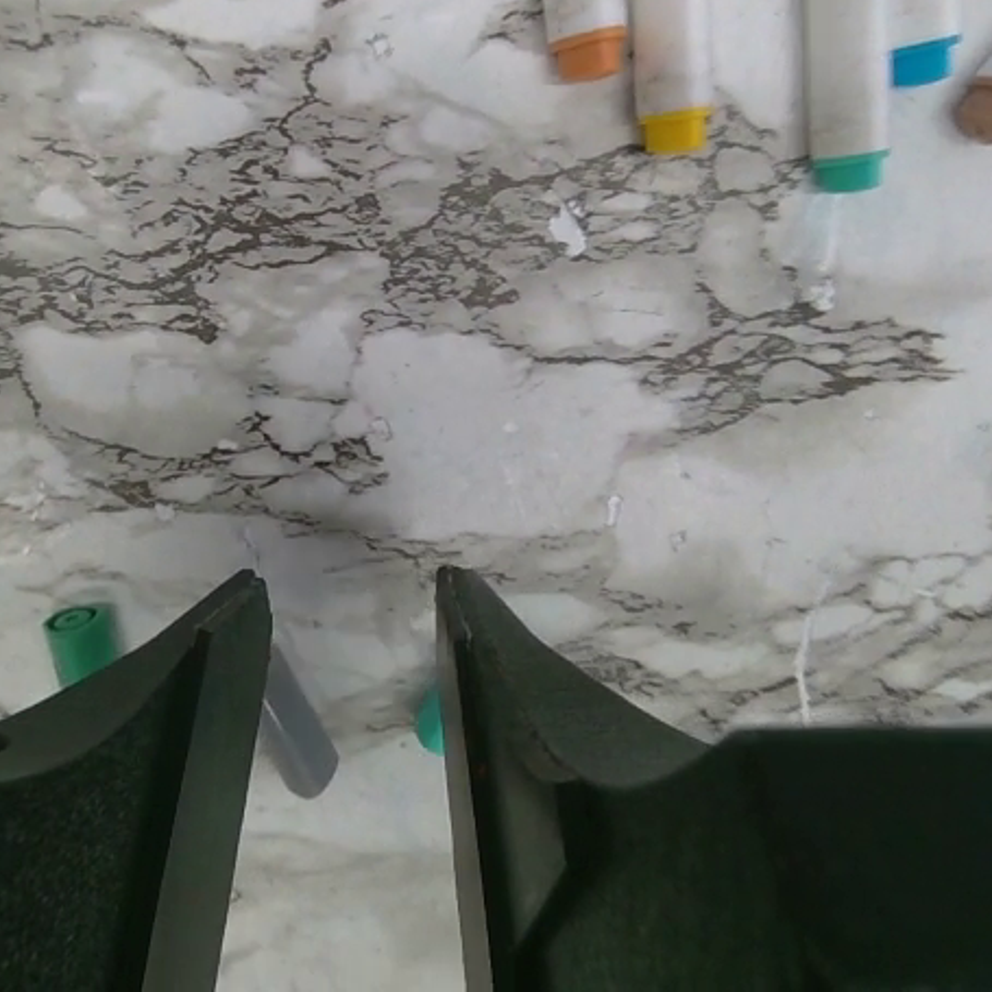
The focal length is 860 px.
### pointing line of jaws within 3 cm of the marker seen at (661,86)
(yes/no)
no

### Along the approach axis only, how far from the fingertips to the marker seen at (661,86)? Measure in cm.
6.1 cm

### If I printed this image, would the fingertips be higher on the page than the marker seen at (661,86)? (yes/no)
no

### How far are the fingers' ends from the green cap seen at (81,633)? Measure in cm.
5.2 cm

